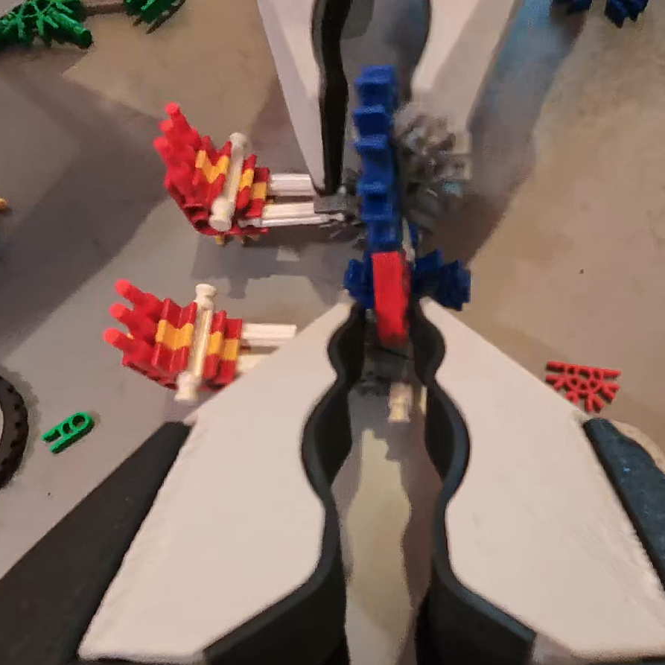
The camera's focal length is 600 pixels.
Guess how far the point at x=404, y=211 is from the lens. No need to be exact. 0.14 meters
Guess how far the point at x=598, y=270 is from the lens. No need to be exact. 0.20 meters
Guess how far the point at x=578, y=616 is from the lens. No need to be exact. 0.06 meters
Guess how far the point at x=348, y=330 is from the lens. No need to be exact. 0.12 meters
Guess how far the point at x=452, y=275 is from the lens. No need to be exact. 0.16 meters
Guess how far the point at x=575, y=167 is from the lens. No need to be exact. 0.21 meters
